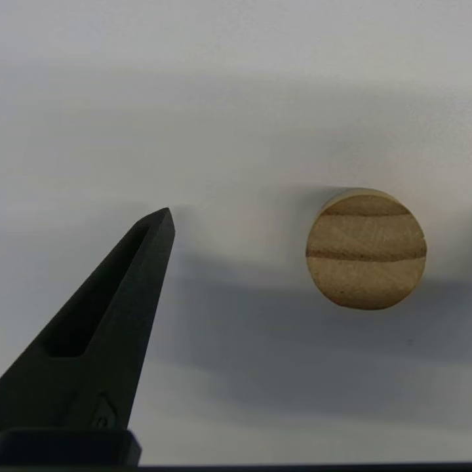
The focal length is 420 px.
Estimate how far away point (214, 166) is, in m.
0.13
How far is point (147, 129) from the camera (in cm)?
13.3
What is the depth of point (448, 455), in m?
0.15
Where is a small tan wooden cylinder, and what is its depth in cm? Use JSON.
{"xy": [366, 249], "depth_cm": 11.1}
